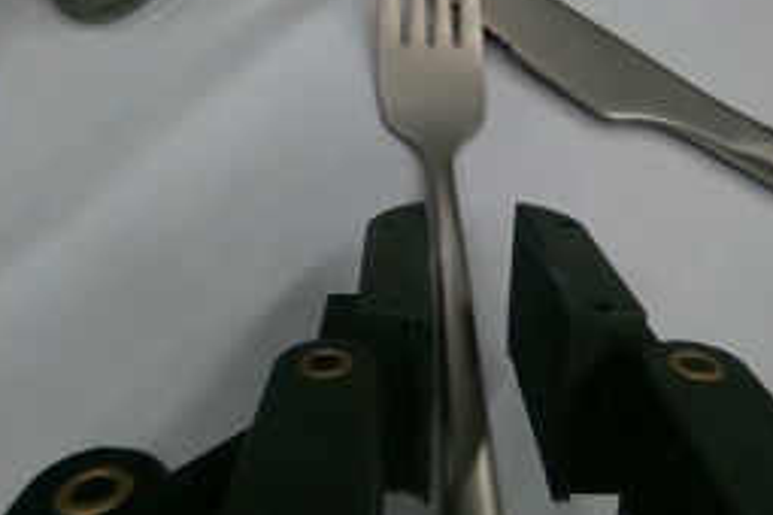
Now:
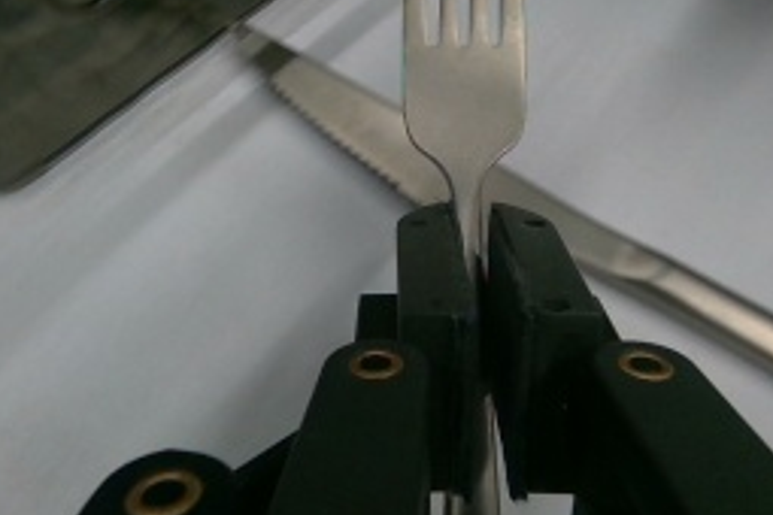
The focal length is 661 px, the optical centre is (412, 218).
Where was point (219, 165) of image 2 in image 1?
[321, 13]
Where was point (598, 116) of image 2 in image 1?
out of view
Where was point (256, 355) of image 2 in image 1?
[362, 200]
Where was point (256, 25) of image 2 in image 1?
out of view
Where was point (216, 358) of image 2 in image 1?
[322, 200]
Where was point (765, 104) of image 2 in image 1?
out of view
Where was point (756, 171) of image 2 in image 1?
out of view
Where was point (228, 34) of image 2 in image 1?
out of view
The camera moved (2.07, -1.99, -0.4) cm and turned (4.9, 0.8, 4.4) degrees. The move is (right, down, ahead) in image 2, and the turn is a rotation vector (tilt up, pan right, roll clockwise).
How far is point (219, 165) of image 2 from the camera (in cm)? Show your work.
In image 1: (321, 13)
Lens distortion: small
With the camera's turn undone = (321, 13) rotated by (-4.9, -0.8, -4.4) degrees = (301, 81)
Shift in y = 81 - 165 = -84 px
Pixels from centre = 81 - 218 = -137 px
Depth = (focal length × move down - pixels from centre × move ahead) / shift = (661 × (-1.99) - (-137) × (-0.4)) / (-84) = (-1315.39 - 54.8) / (-84) = -1370.19 / (-84) = 16.3 cm
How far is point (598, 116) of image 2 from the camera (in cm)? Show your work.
In image 1: out of view, so can't triangulate
Depth by eye ≈ 17.4 cm
